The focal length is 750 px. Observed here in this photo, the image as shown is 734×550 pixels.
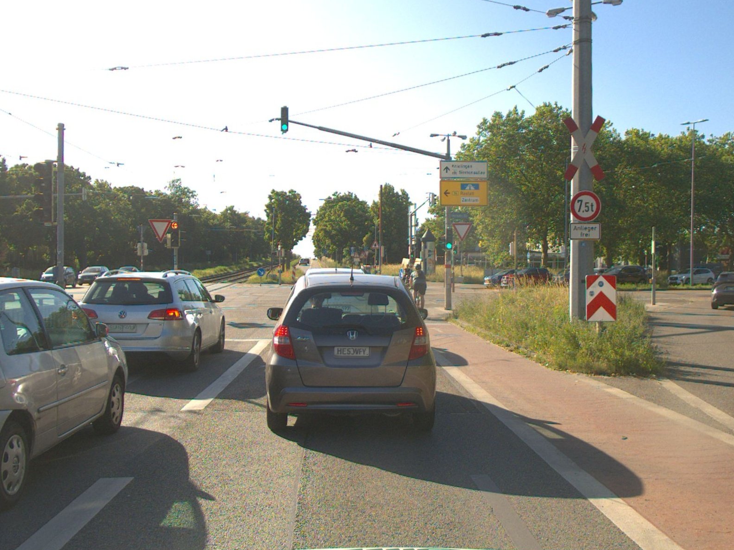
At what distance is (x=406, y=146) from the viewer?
29.3 metres

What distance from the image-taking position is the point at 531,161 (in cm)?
7667

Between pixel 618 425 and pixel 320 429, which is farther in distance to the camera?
pixel 618 425

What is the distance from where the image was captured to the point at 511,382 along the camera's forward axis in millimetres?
10738

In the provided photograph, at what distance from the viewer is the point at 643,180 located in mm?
79933

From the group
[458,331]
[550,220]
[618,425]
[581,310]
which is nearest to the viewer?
[618,425]

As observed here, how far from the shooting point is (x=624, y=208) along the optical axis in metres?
75.2

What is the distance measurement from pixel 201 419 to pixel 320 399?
1.64 m

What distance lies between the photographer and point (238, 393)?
9.52 meters

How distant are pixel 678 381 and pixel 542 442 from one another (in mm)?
5328

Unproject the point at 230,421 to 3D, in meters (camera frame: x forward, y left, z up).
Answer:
(7.73, 1.41, -1.44)

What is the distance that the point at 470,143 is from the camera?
259 feet

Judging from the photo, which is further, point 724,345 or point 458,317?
point 458,317

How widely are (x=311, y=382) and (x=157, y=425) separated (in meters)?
1.86

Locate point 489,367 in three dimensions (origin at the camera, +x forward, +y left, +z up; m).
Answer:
(12.47, -2.03, -1.47)

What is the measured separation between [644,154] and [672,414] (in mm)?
77313

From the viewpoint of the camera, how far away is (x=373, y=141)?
28.5m

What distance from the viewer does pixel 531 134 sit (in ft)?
247

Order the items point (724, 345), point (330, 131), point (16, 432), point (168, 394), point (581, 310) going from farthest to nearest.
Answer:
point (330, 131)
point (724, 345)
point (581, 310)
point (168, 394)
point (16, 432)

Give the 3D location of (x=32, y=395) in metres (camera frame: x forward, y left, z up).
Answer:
(4.91, 2.20, -0.75)

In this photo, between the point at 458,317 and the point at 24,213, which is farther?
the point at 24,213

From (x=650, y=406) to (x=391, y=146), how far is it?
69.0 ft

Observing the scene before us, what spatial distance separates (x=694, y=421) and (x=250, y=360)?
7.41 meters
